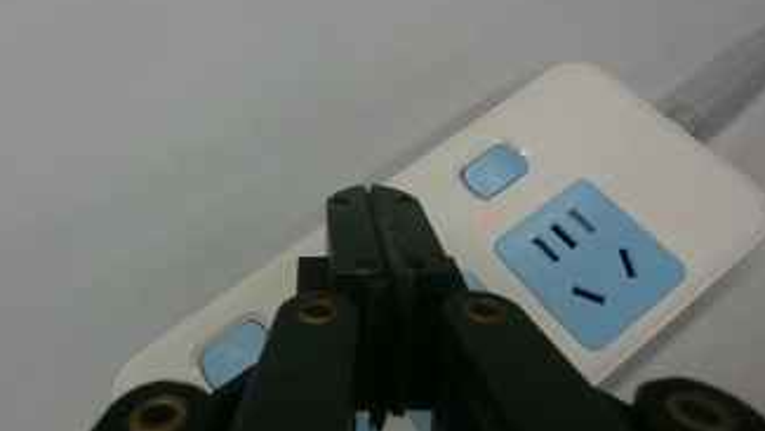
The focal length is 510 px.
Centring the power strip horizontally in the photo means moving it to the left.
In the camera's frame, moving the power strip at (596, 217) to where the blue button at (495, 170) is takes 0.024 m to the left, 0.013 m up and 0.009 m forward.
